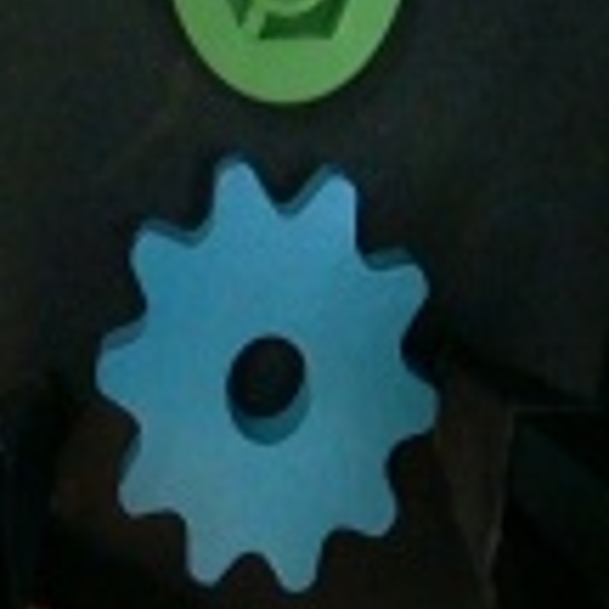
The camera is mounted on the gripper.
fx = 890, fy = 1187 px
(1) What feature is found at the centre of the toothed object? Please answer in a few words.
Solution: A round hole
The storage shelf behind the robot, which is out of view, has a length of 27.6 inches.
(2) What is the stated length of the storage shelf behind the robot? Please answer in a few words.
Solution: 27.6 inches
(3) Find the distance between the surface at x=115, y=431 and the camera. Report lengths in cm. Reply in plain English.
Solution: Around 13.9 centimetres.
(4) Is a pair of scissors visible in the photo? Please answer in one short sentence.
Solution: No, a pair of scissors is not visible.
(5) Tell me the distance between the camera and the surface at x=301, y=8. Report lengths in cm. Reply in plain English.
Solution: The surface at x=301, y=8 sits about 12.1 centimetres away.
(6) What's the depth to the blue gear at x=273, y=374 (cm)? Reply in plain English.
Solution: Roughly 13.8 centimetres from the viewpoint.
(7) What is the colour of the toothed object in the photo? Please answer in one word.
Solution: Blue
